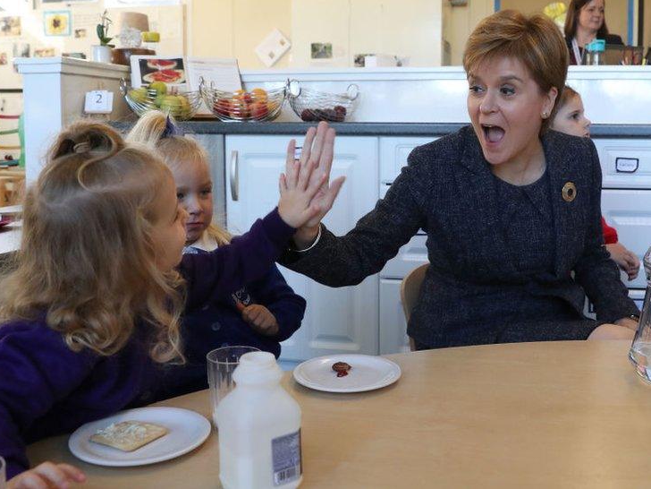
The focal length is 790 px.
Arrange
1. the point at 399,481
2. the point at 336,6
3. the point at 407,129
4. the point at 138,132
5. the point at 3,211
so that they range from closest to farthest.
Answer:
the point at 399,481 < the point at 138,132 < the point at 3,211 < the point at 407,129 < the point at 336,6

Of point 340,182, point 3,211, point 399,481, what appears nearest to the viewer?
point 399,481

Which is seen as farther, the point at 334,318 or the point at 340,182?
the point at 334,318

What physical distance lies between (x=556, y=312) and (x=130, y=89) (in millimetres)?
1958

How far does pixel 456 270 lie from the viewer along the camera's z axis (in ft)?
5.24

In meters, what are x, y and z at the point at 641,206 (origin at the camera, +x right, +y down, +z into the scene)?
(1.01, -0.12, 2.51)

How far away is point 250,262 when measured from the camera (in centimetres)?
124

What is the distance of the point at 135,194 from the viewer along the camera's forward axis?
946 millimetres

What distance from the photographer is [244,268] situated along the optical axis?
1.24 m

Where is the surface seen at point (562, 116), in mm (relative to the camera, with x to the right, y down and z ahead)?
(620, -334, 2057)

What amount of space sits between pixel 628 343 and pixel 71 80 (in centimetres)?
221

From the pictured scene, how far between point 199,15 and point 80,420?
5962 mm

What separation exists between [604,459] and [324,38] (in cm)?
500

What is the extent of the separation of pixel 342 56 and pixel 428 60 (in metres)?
0.59

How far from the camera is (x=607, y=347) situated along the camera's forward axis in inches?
44.7

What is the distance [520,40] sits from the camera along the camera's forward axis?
1550 mm

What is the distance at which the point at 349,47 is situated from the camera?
214 inches

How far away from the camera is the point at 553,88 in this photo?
1.63 metres

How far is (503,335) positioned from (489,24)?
616 mm

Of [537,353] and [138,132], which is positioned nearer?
[537,353]

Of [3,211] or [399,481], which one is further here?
[3,211]

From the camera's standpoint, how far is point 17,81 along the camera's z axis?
700cm

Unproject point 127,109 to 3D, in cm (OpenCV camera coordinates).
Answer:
(-75, -51, 302)
